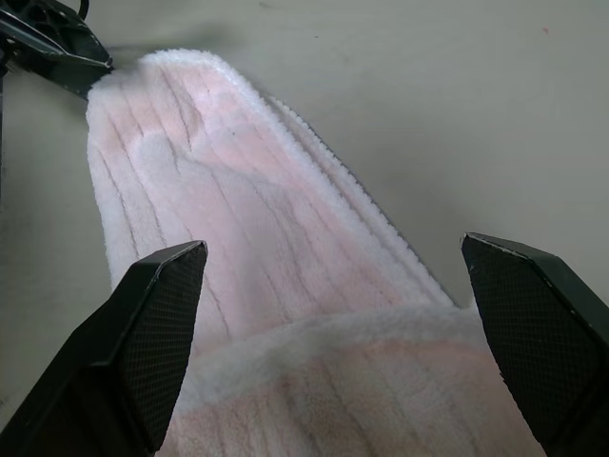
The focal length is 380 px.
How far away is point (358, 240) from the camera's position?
0.151 m

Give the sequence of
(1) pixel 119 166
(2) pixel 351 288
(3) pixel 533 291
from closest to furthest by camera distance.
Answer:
(3) pixel 533 291, (2) pixel 351 288, (1) pixel 119 166

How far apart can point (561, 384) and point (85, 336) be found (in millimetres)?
80

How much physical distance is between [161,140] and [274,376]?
0.470 ft

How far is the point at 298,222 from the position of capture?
159 mm

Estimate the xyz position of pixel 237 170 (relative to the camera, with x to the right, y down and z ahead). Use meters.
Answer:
(-0.030, -0.027, 0.180)

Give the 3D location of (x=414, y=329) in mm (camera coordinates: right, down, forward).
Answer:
(36, 32, 118)

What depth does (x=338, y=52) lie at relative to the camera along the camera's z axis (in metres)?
0.255

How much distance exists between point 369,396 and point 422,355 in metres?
0.026

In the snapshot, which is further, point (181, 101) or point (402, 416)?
point (181, 101)

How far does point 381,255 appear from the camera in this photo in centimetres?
14.6

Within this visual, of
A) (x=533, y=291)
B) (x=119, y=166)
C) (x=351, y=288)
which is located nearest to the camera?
(x=533, y=291)

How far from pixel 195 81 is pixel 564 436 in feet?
0.728

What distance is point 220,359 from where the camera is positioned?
0.114 metres

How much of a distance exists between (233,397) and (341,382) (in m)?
0.030

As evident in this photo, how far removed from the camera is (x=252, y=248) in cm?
15.3

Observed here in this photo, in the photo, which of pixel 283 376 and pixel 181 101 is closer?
pixel 283 376

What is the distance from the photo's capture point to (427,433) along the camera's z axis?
0.304 feet

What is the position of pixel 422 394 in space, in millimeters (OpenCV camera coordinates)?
(32, 43, 97)

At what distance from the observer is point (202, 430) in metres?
0.099

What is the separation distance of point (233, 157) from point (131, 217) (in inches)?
2.19

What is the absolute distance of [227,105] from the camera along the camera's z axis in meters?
0.207

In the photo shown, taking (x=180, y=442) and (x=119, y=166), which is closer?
(x=180, y=442)
